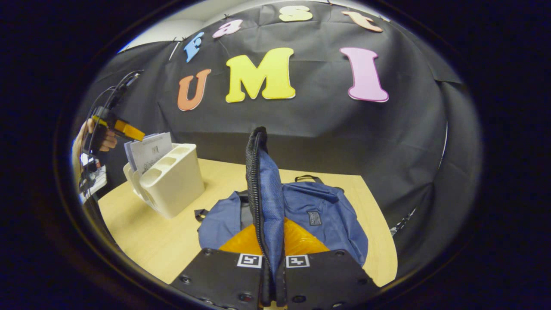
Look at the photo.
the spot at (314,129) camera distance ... 57.0 centimetres
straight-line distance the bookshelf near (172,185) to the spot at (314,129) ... 57.8 centimetres
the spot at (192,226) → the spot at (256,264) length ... 37.4 centimetres
